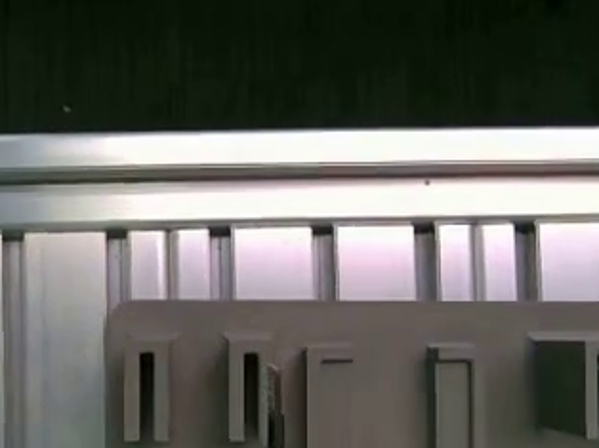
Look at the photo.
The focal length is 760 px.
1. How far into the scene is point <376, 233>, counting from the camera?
11.7 inches.
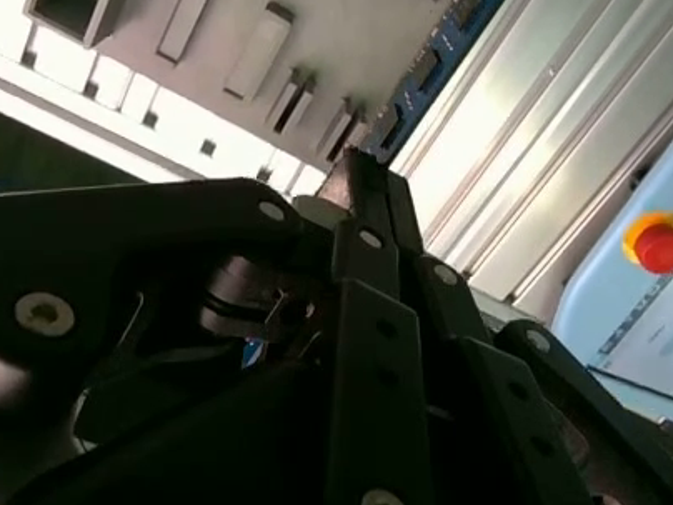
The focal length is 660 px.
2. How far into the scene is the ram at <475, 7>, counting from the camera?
6.6 inches.
